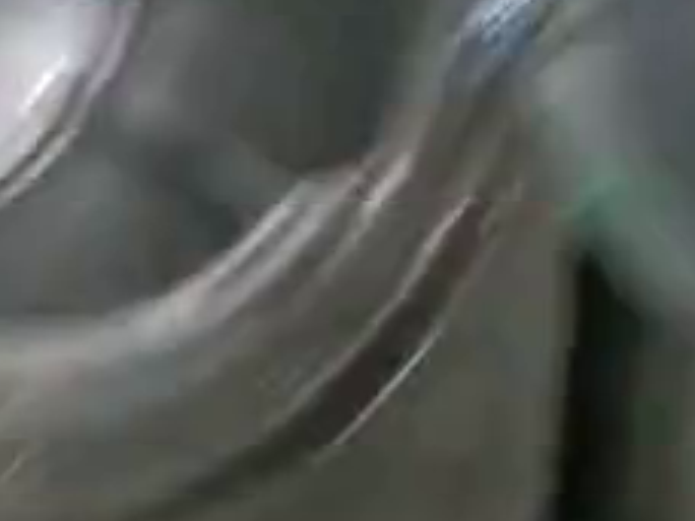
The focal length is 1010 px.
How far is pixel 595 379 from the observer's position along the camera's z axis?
82.3 centimetres

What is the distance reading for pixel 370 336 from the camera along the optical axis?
626mm

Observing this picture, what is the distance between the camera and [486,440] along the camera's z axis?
0.764m

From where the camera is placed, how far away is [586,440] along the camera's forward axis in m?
0.847

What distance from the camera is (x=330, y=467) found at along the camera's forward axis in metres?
0.662

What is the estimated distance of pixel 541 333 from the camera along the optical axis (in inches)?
30.01
